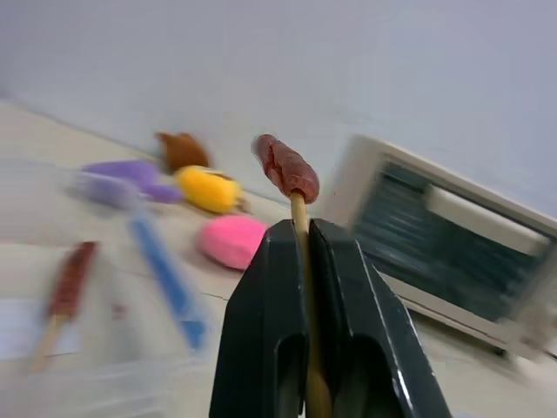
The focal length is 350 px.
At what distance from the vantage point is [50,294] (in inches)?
8.99

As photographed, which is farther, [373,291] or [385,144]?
[385,144]

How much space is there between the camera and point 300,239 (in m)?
0.093

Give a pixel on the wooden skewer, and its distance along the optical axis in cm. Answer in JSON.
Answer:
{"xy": [299, 213], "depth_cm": 10.4}

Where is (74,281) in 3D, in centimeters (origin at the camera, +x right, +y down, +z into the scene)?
(-13.6, 4.8, 23.7)

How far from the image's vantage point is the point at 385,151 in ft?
1.269

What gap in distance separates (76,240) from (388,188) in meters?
0.322

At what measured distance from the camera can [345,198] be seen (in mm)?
410

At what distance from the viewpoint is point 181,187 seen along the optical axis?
505 mm

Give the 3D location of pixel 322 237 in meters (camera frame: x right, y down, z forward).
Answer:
(0.012, 0.006, 0.081)

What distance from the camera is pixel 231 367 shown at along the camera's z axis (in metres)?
0.057

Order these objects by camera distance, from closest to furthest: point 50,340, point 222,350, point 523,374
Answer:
point 222,350 < point 50,340 < point 523,374

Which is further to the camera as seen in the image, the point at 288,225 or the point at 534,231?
the point at 534,231

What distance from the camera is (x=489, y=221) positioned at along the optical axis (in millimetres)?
362

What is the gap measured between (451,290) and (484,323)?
5.8 cm

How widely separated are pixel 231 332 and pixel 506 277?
456 mm

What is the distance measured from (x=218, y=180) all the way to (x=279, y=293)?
43.8 centimetres

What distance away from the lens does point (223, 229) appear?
14.13 inches
